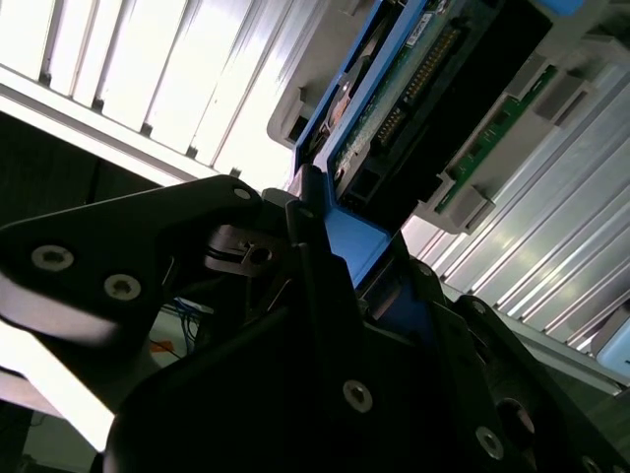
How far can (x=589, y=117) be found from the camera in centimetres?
32.6

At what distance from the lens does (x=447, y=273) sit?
0.407m

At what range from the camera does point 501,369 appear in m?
0.101

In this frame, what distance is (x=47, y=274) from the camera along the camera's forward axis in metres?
0.065

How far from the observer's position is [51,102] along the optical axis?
305mm

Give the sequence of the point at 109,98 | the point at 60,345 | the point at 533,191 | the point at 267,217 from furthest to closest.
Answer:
the point at 533,191, the point at 109,98, the point at 267,217, the point at 60,345

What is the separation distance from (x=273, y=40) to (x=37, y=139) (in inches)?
46.40

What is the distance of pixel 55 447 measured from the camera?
5.698 feet

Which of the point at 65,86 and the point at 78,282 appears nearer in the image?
the point at 78,282

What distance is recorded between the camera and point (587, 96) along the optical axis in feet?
0.941

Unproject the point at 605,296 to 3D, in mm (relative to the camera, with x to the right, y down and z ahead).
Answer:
(326, 69, 431)

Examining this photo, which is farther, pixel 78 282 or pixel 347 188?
pixel 347 188

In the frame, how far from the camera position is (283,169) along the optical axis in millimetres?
342

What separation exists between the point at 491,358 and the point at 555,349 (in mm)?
458

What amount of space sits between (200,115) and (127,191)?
1.059 metres

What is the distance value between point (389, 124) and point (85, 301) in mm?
98

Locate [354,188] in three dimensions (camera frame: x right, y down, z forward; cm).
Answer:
(1.4, -1.6, 13.3)

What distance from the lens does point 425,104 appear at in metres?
0.118

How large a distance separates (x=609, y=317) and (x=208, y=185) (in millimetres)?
514

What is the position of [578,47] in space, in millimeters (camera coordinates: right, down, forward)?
(194, -137, 283)

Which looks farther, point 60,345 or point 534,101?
point 534,101

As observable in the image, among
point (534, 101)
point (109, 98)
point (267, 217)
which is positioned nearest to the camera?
point (267, 217)

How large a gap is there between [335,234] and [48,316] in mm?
88
